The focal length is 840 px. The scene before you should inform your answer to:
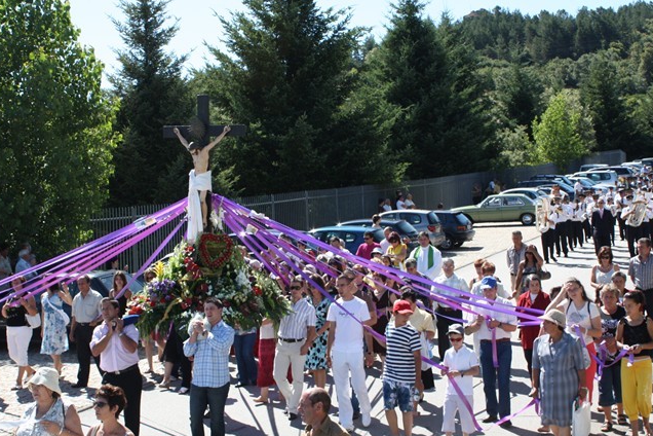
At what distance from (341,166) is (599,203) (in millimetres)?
13545

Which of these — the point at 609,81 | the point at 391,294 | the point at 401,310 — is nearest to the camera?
the point at 401,310

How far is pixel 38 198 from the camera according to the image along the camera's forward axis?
1904 cm

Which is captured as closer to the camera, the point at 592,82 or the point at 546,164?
the point at 546,164

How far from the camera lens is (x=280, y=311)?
1064 centimetres

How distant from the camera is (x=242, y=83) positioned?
33.8m

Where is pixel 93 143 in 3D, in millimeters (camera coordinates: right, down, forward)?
(-5660, -1812, 20316)

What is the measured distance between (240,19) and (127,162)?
26.7ft

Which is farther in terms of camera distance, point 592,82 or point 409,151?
point 592,82

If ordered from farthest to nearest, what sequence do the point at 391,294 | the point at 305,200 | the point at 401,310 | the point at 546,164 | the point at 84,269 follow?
the point at 546,164 > the point at 305,200 > the point at 391,294 > the point at 84,269 > the point at 401,310

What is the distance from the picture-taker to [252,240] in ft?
39.3

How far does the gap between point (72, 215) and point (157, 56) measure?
12.8 meters

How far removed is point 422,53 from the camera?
148 feet

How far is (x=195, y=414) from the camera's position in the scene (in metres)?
9.00

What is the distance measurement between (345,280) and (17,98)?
1138cm

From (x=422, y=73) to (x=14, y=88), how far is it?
29390mm

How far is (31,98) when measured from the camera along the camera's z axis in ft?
61.2

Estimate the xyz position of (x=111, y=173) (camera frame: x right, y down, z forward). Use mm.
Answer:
(-5327, -1106, 20674)

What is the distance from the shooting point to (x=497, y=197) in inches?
1497

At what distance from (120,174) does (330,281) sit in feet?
60.3

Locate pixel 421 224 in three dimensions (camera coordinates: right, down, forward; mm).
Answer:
(3270, 230, 28874)

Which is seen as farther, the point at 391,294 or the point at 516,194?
the point at 516,194

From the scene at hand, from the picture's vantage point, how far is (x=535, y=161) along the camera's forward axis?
60.1m
